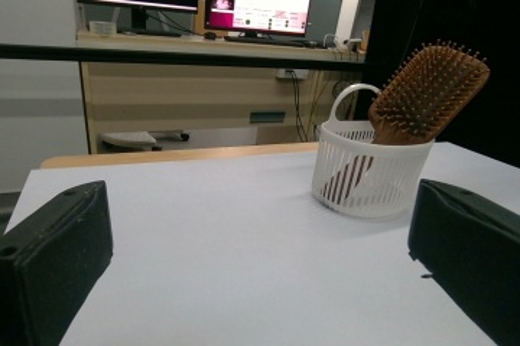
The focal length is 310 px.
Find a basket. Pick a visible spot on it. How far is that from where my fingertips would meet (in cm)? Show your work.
Where the fingertips would meet: at (252, 193), depth ≈ 11.4 cm
Basket: at (366, 173), depth ≈ 34.3 cm
Ahead = object depth − fingertip depth = 34.3 − 11.4 = 22.9 cm
Right of the fingertips ≈ 14.4 cm
Down from the fingertips ≈ -0.7 cm
Distance = √(ahead² + right² + down²) = √(22.9² + 14.4² + (-0.7)²) = 27.1 cm
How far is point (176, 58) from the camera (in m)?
1.102
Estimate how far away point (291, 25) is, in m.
1.789
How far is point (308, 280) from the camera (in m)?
0.270
